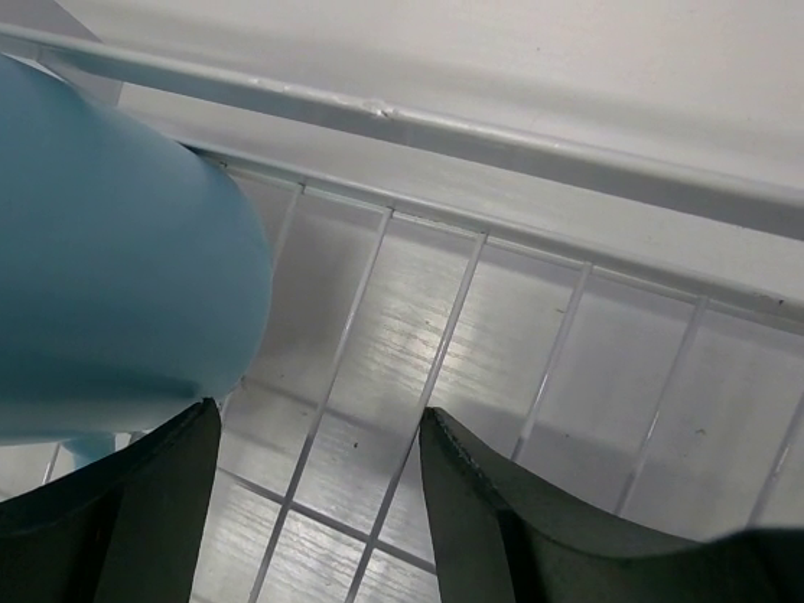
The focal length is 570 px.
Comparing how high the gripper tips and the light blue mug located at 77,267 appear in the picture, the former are lower.
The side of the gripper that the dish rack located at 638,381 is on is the right.
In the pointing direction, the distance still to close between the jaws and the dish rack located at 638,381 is 0.023m.
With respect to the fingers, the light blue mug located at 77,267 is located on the left.
